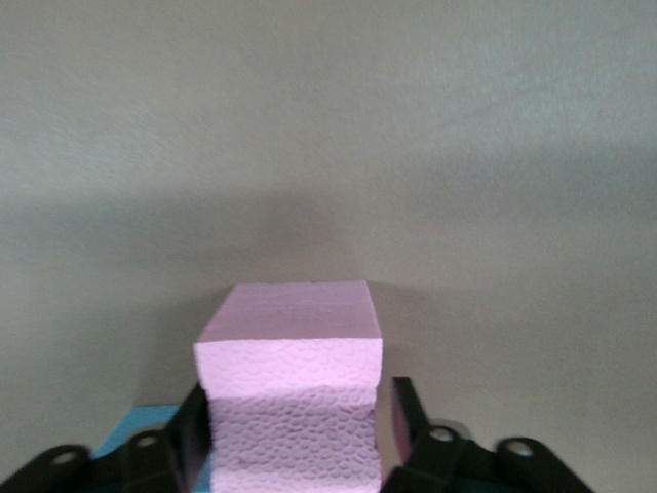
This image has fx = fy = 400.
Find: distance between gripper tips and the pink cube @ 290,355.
Around 4.8 cm to the pink cube @ 290,355.
